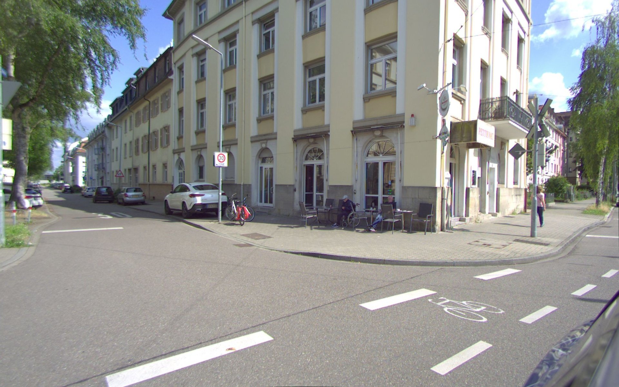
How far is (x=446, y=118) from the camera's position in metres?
11.0

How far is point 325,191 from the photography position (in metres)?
14.8

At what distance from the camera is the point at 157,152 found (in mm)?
30095

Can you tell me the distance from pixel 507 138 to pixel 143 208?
23.2 m

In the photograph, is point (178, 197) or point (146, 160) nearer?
point (178, 197)

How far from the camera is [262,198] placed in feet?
60.8

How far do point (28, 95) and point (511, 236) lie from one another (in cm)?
2086

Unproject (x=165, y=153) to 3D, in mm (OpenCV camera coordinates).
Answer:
(-12374, -3058, 28264)

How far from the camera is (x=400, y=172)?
12.3 m

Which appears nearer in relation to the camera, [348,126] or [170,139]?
[348,126]

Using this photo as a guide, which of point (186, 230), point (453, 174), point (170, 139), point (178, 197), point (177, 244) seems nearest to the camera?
point (177, 244)

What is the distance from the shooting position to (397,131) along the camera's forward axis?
12357 millimetres

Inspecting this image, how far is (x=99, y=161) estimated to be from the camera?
2293 inches

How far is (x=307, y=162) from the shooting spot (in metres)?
16.0

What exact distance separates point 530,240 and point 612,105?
22.2 m

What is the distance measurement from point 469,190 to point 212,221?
1105cm

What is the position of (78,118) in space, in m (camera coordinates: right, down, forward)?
(-10.49, -3.19, 14.80)

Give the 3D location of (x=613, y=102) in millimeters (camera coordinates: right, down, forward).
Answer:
(22621, -6171, 23532)

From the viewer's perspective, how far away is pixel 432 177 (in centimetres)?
1137

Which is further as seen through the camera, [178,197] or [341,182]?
[178,197]

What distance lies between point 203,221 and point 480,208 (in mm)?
12566

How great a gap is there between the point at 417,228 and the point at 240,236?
635 cm

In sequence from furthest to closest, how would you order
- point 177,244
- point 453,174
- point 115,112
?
point 115,112, point 453,174, point 177,244
